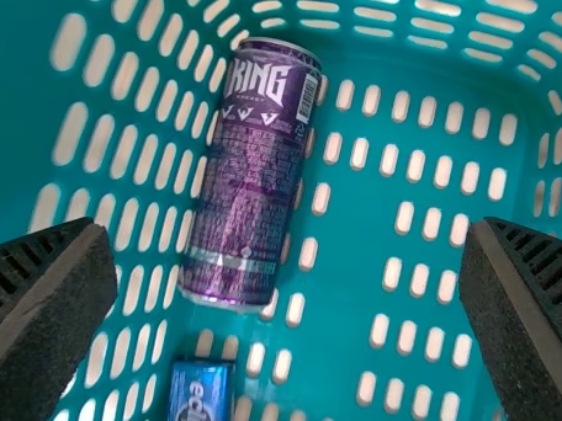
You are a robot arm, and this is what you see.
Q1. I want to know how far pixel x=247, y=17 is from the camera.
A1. About 283 millimeters.

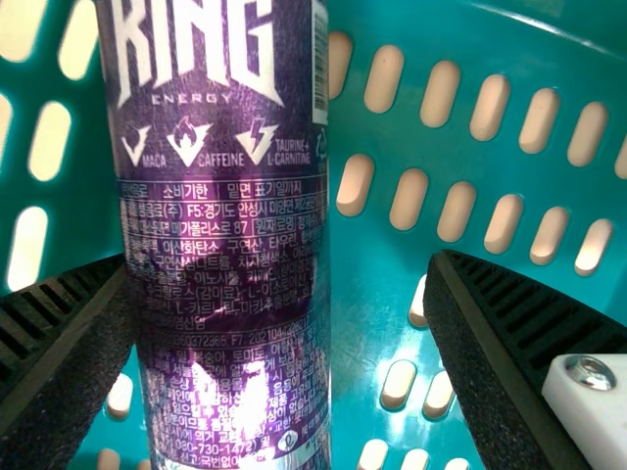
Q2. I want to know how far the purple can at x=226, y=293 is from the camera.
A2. About 85 millimeters.

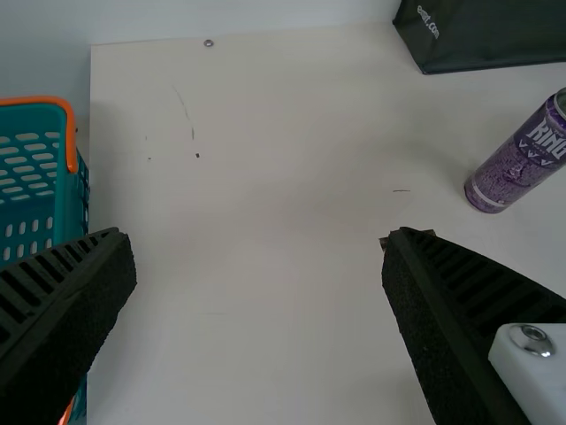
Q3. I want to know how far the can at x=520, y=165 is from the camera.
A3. About 346 millimeters.

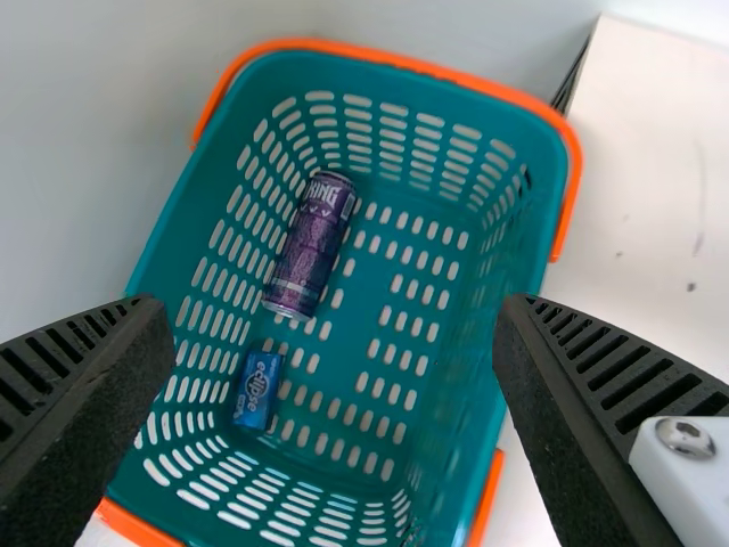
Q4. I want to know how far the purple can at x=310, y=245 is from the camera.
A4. About 451 millimeters.

